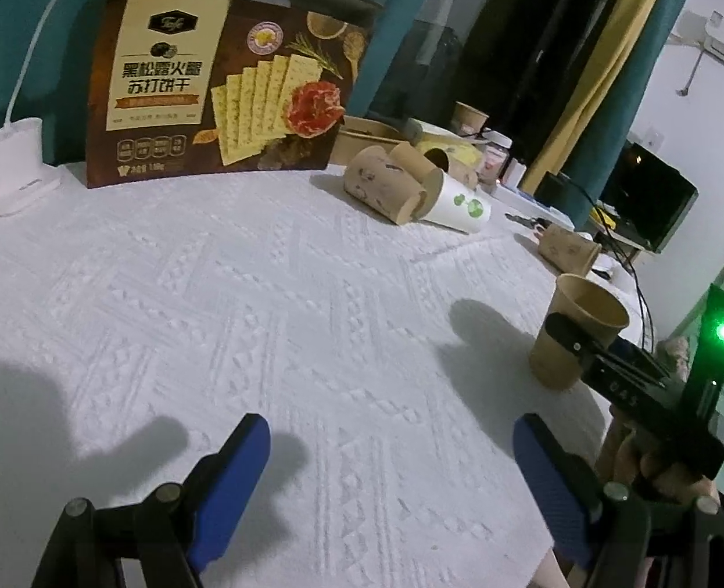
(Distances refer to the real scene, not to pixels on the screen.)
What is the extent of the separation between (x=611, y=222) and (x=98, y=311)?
4.859 feet

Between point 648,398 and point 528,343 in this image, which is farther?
point 528,343

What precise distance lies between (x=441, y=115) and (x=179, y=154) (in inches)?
45.30

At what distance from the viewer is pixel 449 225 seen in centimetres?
44.5

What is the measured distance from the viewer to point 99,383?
159 mm

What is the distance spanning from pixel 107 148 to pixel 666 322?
2.516 m

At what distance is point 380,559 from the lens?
13.9 centimetres

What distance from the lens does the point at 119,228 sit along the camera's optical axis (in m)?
0.265

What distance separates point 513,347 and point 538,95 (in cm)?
113.2

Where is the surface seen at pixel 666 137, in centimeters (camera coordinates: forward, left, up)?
(136.1, -174.1, 97.5)

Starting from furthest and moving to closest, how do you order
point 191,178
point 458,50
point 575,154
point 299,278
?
point 458,50 → point 575,154 → point 191,178 → point 299,278

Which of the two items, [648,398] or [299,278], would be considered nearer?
[648,398]

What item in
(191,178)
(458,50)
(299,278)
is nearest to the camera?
(299,278)

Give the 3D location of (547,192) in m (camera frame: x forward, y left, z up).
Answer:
(0.661, -0.386, 0.221)

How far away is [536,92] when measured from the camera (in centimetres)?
100.4

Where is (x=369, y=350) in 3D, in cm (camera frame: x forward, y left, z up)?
(25.2, -0.5, -4.0)

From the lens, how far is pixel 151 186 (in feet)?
1.094

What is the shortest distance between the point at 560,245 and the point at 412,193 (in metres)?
0.251

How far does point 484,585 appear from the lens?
0.443 ft

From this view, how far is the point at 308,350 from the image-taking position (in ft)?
0.768

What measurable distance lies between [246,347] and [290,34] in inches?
13.64

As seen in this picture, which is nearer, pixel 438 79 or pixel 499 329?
pixel 499 329

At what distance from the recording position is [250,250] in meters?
0.299
